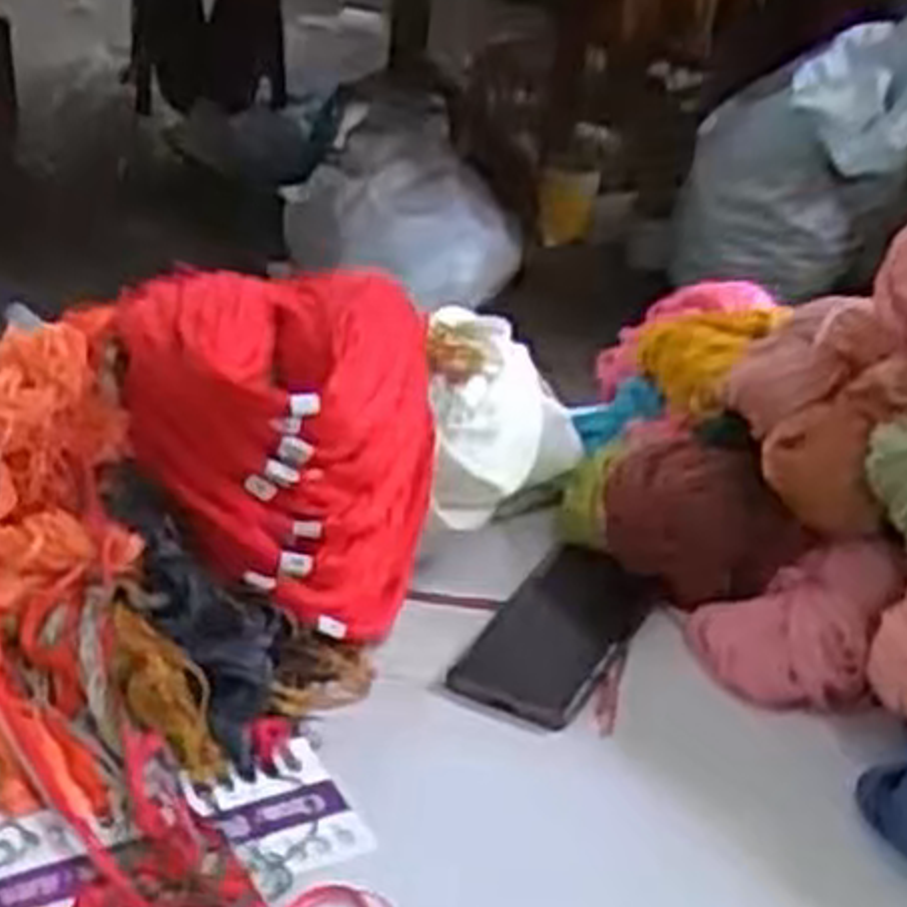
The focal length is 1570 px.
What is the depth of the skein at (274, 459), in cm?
92.8
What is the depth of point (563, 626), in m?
0.93
